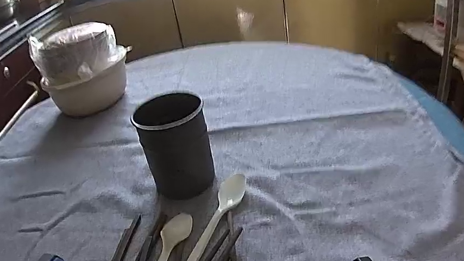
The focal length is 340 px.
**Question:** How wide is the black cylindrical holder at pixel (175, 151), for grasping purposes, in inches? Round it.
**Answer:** 3 in

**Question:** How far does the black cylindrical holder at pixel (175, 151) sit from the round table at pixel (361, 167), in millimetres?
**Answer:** 221 mm

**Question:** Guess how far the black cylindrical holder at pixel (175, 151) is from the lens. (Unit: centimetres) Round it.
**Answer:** 35 cm

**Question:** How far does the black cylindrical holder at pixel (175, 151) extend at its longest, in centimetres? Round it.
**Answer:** 13 cm

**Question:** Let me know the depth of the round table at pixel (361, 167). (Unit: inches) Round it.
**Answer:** 15 in

